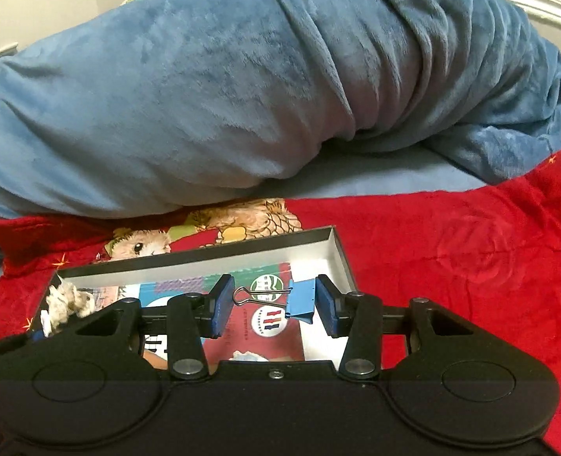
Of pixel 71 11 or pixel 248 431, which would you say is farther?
pixel 71 11

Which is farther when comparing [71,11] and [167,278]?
[71,11]

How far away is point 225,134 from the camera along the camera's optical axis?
0.26m

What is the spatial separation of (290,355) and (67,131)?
305 mm

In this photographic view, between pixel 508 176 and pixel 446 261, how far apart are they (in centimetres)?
17.7

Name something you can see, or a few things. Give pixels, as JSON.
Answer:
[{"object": "blue binder clip", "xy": [300, 301]}]

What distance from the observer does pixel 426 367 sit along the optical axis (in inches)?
2.10

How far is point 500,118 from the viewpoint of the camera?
30.6cm

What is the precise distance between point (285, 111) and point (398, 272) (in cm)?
18.1

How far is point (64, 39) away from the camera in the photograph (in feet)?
0.71

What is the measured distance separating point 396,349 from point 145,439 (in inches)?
7.30

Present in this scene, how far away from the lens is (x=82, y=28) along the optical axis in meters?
0.21

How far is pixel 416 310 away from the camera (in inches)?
3.27

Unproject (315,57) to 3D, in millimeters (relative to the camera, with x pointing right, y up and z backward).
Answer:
(31, 147, -221)

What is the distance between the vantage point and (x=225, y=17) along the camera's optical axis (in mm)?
198

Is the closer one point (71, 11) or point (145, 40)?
point (145, 40)

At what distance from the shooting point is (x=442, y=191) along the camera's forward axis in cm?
30.6

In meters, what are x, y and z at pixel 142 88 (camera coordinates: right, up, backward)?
(-0.124, 0.124, -0.219)
